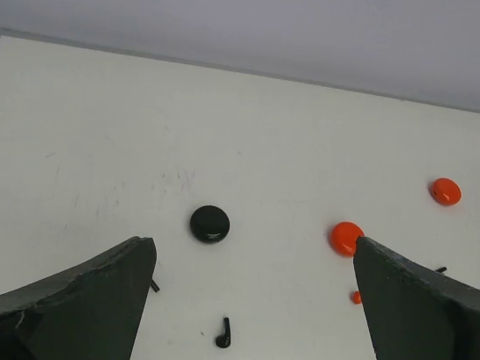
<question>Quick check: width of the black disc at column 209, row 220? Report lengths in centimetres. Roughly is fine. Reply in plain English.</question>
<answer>The black disc at column 209, row 220 is approximately 5 cm in width.</answer>
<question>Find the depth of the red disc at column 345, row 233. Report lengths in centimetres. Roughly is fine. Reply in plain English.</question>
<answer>The red disc at column 345, row 233 is at a depth of 46 cm.</answer>
